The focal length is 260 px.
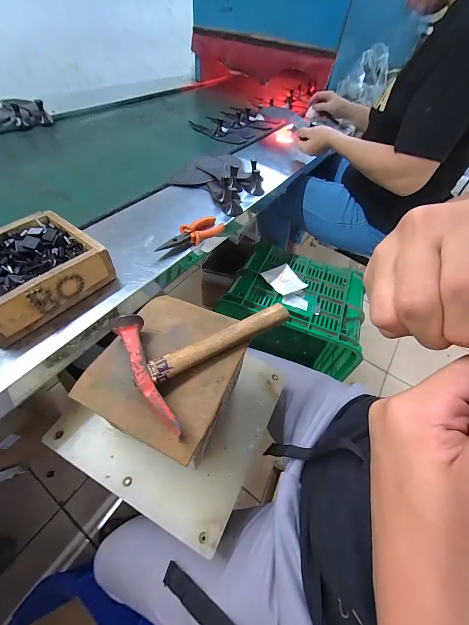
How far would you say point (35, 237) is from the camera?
398 millimetres

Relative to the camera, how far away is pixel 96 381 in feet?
0.94

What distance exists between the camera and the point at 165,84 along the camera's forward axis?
1198 mm

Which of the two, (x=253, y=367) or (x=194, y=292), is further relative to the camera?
(x=194, y=292)

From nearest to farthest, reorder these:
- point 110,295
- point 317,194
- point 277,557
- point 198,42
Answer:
point 277,557 < point 110,295 < point 317,194 < point 198,42

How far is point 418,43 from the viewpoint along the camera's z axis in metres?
1.73

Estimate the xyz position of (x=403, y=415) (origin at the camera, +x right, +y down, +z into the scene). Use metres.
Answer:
(0.080, 0.049, 0.123)

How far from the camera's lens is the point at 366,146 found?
599 mm

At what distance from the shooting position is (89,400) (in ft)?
0.91

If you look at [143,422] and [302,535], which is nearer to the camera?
[143,422]

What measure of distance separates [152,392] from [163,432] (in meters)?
0.04

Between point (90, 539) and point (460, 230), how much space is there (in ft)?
3.78

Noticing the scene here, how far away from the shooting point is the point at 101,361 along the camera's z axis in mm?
302

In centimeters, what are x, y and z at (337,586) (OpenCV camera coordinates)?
(9.8, 26.1, 24.9)

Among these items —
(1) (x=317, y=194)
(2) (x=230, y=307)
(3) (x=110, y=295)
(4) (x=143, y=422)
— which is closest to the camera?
(4) (x=143, y=422)

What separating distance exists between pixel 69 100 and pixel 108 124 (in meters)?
0.47

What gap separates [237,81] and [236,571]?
64.81 inches

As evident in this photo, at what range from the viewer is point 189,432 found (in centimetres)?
26.7

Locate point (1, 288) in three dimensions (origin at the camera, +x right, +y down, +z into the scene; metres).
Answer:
(-0.312, -0.032, 0.350)

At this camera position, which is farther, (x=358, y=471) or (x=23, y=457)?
(x=23, y=457)

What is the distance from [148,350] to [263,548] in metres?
0.30

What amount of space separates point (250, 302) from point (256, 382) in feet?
0.93

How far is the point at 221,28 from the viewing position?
3.691 feet
